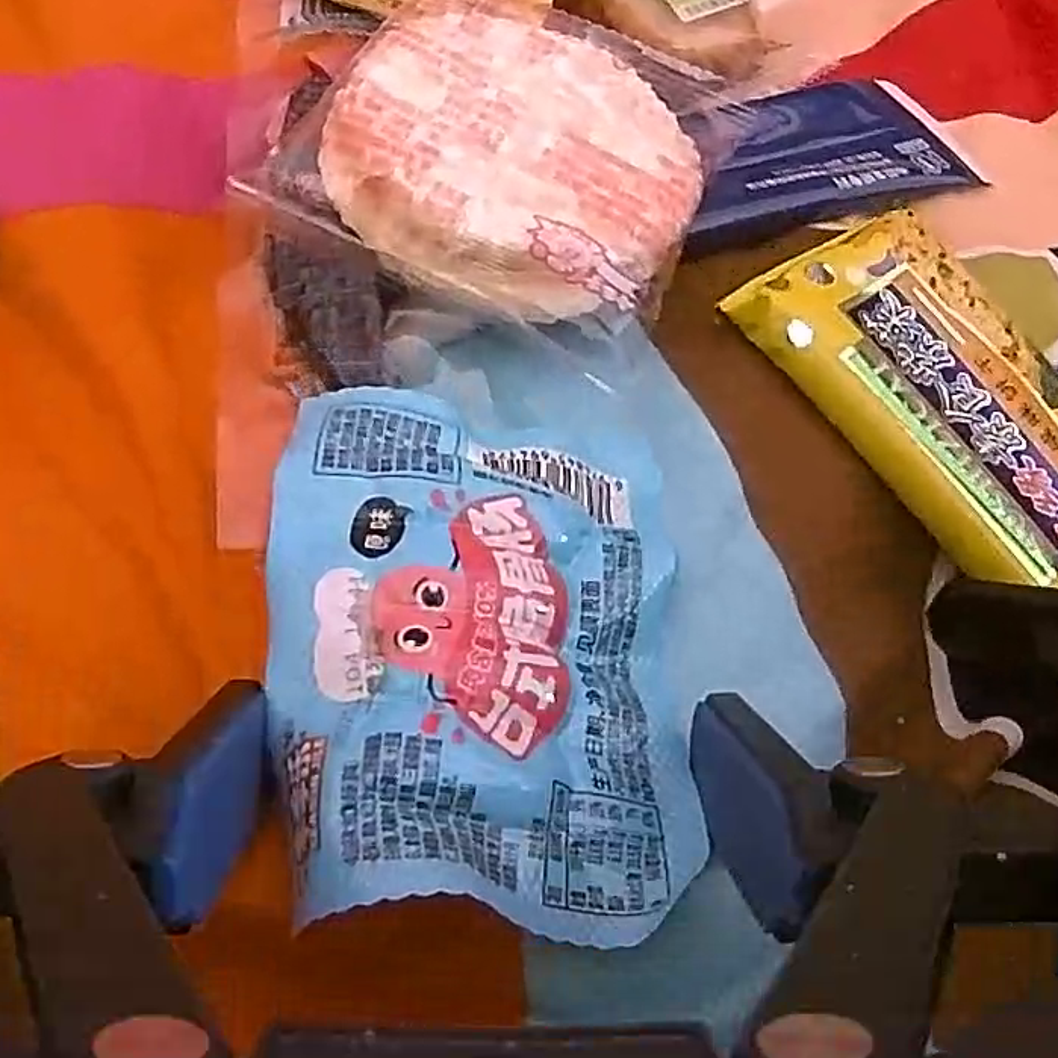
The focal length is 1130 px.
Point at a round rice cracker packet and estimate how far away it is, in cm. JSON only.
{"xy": [501, 158], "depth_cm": 20.3}
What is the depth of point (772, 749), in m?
0.121
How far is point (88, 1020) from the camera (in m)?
0.061
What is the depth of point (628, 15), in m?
0.259
